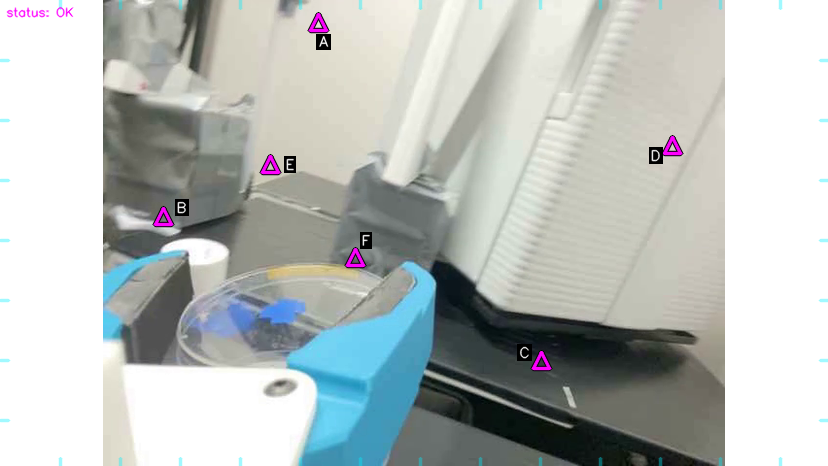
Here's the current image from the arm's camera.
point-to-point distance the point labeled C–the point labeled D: 216 millimeters.
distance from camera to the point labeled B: 405 millimeters.
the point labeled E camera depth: 1091 millimeters.
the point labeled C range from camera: 386 millimeters.
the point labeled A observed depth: 1007 millimeters.
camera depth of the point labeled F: 389 millimeters.
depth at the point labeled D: 358 millimeters.
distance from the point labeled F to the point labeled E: 796 millimeters.
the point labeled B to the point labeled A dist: 771 millimeters.
